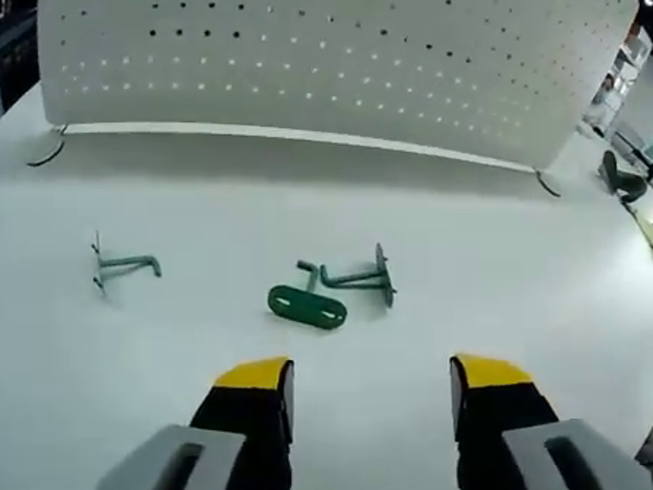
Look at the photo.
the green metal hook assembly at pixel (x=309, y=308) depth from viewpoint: 0.17 metres.
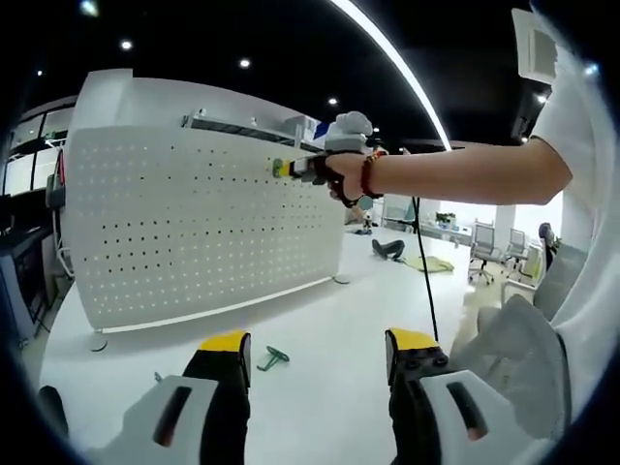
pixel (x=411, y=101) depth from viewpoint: 2.83 metres.
